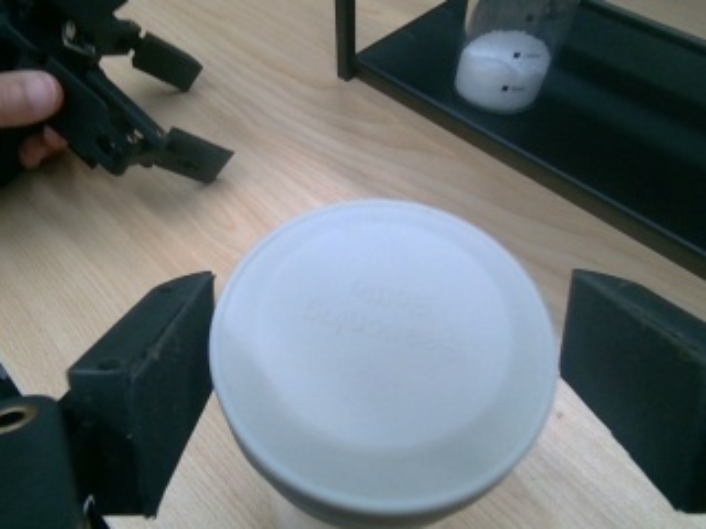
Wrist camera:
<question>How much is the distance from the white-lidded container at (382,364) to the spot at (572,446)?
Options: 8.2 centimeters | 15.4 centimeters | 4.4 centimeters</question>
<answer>15.4 centimeters</answer>
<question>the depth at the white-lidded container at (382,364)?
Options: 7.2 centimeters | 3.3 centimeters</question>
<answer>7.2 centimeters</answer>
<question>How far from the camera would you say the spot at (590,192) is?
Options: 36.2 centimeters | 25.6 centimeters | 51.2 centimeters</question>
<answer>25.6 centimeters</answer>
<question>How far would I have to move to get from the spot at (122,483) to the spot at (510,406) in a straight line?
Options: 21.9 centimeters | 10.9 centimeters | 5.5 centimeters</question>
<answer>5.5 centimeters</answer>
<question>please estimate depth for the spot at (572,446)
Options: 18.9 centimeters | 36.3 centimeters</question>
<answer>18.9 centimeters</answer>
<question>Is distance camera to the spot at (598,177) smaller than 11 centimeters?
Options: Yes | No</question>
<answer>No</answer>
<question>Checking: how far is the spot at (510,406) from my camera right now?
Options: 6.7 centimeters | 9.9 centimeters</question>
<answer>6.7 centimeters</answer>
